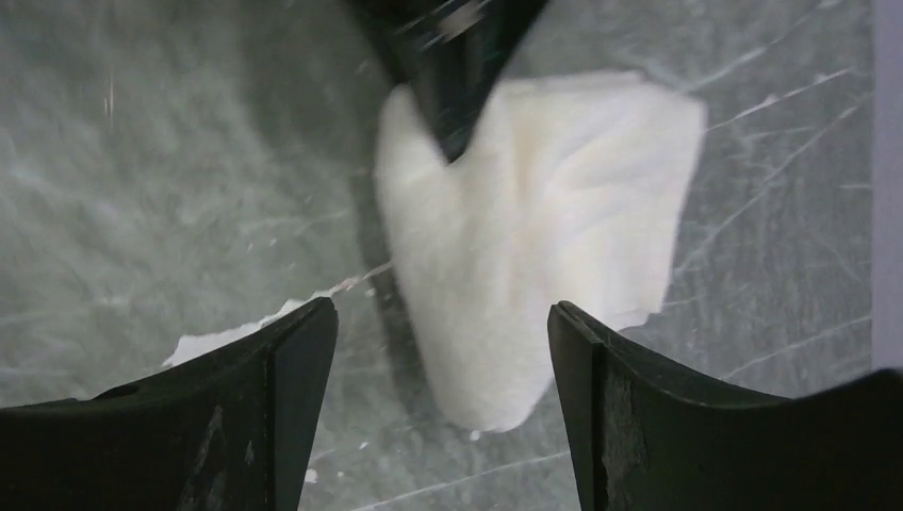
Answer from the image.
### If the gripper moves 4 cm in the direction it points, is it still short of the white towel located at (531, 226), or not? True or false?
true

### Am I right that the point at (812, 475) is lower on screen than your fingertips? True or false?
True.

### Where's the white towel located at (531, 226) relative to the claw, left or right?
Right.

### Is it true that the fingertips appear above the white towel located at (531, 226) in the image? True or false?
False.

